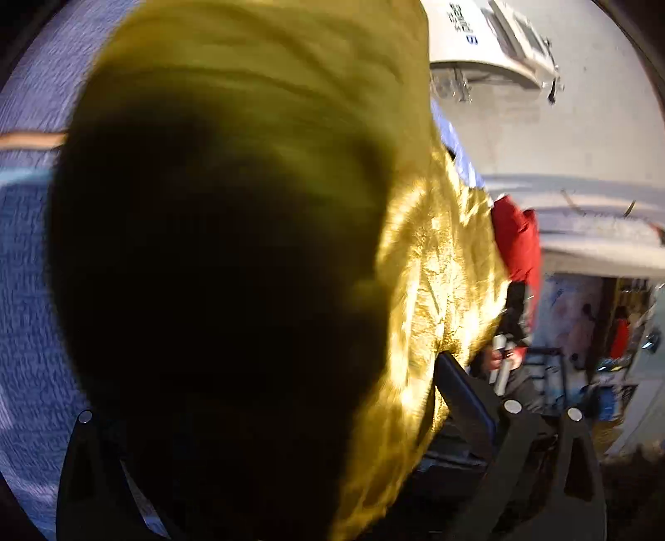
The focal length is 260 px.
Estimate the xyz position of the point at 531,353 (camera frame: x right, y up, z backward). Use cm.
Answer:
(114.3, -41.5, -107.1)

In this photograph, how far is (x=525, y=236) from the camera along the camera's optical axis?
48.8cm

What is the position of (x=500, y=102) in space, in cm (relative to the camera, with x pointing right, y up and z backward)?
(80.9, 85.4, -78.4)

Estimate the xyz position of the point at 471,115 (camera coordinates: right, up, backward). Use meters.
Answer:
(0.701, 0.822, -0.928)

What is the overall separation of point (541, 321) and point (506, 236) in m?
0.873

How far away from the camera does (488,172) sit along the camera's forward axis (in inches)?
39.75

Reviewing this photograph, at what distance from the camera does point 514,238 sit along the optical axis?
506 millimetres

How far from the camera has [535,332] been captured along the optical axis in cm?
103.0

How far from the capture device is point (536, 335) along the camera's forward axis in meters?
1.027

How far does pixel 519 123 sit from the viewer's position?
768 millimetres

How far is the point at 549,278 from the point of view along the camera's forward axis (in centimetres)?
89.9

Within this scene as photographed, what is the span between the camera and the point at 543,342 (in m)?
1.001

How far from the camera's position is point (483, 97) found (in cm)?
83.2
